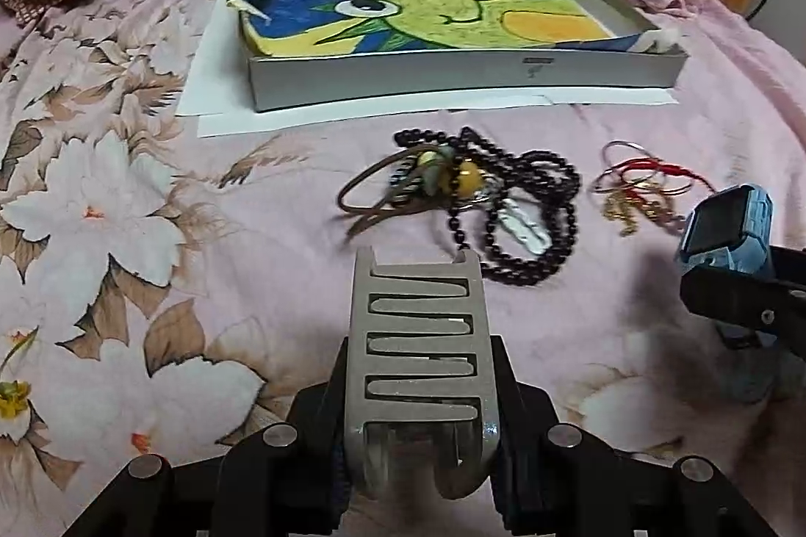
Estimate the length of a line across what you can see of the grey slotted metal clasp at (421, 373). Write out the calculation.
True size ≈ 2.9 cm
Opposite edges: (346, 370), (494, 377)
Size in pixels = √((494 − 346)² + (377 − 370)²) = 148 px
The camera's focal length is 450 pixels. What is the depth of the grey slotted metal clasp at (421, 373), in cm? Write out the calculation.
Depth = focal length × true size ÷ size in pixels = 450 × 2.9 ÷ 148 = 8.8 cm
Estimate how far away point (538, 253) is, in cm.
20.3
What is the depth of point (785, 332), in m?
0.110
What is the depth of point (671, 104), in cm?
31.6
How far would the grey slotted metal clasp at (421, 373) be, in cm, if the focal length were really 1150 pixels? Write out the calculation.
Depth = focal length × true size ÷ size in pixels = 1150 × 2.9 ÷ 148 = 22.5 cm
